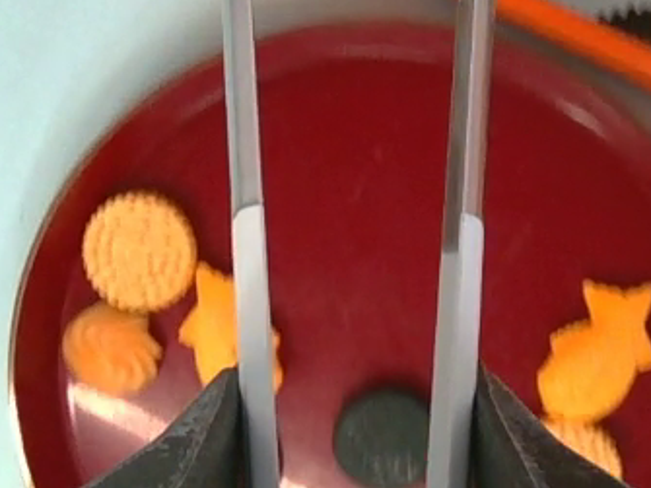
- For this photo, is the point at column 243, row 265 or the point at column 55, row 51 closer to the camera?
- The point at column 243, row 265
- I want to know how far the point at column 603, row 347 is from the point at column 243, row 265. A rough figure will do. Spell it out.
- Twenty-three centimetres
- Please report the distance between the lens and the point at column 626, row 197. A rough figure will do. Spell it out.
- Thirty-three centimetres
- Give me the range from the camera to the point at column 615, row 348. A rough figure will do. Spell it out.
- Thirty-three centimetres
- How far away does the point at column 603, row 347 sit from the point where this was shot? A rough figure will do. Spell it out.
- Thirty-three centimetres
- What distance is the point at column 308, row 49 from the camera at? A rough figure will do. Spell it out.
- Thirty-three centimetres
